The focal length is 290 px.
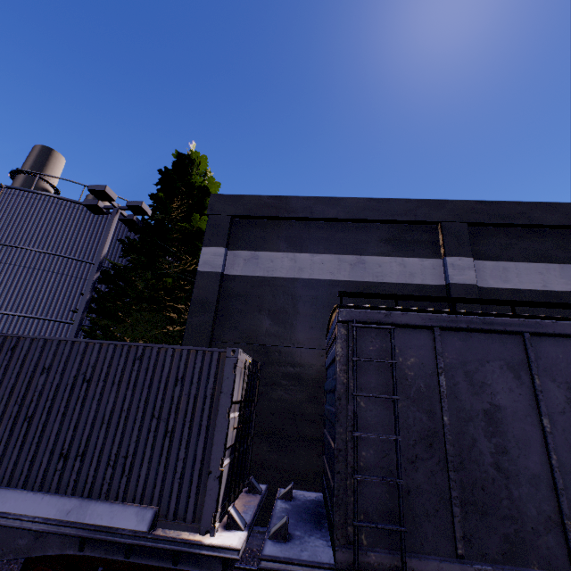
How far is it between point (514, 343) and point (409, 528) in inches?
120

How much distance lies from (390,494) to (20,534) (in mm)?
5397

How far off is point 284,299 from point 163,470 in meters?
6.57

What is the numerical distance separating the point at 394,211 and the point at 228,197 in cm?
662

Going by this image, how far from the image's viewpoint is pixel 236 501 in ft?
17.7

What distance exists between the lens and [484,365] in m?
4.33

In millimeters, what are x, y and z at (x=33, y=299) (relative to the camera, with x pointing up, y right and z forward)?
(-629, -11456, 12977)

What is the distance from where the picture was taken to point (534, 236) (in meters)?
10.5

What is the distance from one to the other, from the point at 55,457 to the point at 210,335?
5.36 metres

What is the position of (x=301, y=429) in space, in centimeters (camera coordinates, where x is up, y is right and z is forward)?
(-442, 48, 876)

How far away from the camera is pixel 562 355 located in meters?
4.30

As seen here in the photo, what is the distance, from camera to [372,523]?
3.61 meters

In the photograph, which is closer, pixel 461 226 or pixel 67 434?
pixel 67 434

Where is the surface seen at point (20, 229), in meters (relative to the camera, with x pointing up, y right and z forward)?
(2.66, -12.66, 13.62)

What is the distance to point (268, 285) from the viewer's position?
10.5 m

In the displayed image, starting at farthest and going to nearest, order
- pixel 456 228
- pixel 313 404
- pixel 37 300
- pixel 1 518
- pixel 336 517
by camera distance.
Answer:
1. pixel 37 300
2. pixel 456 228
3. pixel 313 404
4. pixel 1 518
5. pixel 336 517

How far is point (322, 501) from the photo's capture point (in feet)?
18.9

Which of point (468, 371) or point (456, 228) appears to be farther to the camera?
point (456, 228)

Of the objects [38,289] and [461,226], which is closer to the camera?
[461,226]

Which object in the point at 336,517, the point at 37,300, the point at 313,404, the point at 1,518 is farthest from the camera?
the point at 37,300

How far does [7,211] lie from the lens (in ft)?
45.0

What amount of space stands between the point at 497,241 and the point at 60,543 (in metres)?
13.9

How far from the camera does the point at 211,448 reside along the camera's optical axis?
4.53 m
